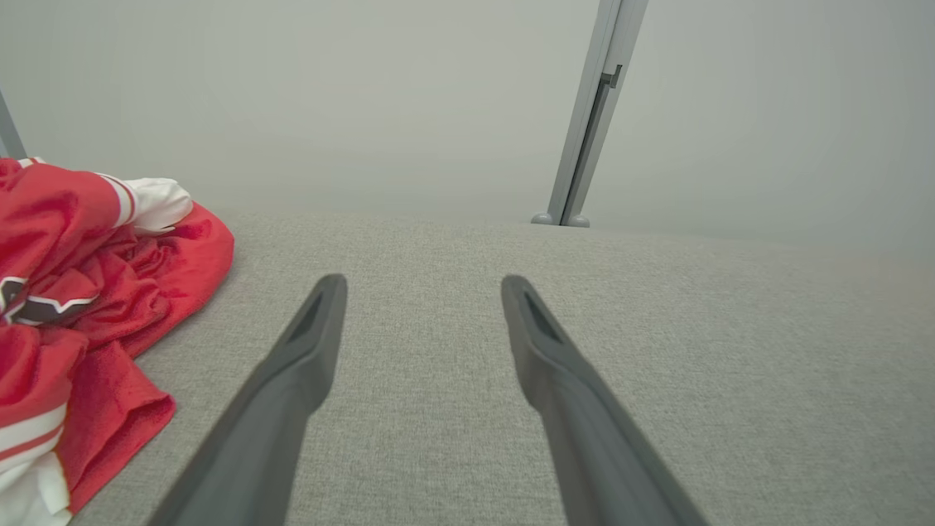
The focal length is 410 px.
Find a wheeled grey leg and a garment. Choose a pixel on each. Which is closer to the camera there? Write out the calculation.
Wheeled grey leg: at (617, 8), depth ≈ 59.0 cm
Garment: at (69, 261), depth ≈ 23.4 cm
Depths: 23.4 < 59.0
Answer: garment
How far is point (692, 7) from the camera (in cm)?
58.2
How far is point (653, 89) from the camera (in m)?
0.646
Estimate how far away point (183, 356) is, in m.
0.260
